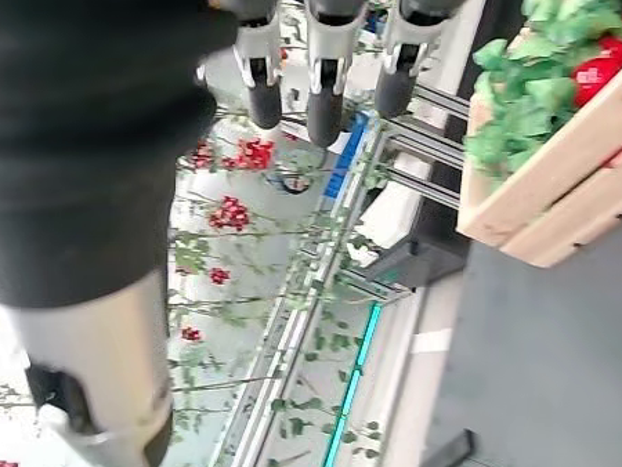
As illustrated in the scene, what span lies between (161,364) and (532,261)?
73.1 centimetres

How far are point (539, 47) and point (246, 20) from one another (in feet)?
2.039

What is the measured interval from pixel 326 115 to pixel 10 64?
15.0 centimetres

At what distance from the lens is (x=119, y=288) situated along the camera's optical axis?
0.064 metres

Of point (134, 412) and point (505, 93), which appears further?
point (505, 93)

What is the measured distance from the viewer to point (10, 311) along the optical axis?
0.062m

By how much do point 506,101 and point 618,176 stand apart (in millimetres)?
179

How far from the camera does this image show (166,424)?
0.087 metres

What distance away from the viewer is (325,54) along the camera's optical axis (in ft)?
0.510

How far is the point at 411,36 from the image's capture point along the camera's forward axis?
13.2 cm

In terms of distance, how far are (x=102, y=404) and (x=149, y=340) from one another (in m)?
0.014

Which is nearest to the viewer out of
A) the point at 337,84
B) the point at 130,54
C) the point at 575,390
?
the point at 130,54

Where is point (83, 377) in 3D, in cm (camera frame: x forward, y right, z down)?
(7.0, -3.8, 2.4)

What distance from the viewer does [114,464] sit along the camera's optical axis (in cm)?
8.2

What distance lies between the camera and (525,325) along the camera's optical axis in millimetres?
712

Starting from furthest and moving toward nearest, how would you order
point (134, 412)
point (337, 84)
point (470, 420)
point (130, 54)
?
point (470, 420), point (337, 84), point (134, 412), point (130, 54)

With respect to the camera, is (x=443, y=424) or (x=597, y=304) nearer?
(x=597, y=304)

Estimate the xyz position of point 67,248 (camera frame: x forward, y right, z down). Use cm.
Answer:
(5.7, -3.3, 0.2)

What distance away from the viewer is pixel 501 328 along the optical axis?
77.2cm

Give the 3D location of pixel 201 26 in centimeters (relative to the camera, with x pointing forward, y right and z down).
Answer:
(5.6, -1.4, -2.7)

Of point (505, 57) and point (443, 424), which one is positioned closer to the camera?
point (505, 57)

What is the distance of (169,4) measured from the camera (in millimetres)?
51
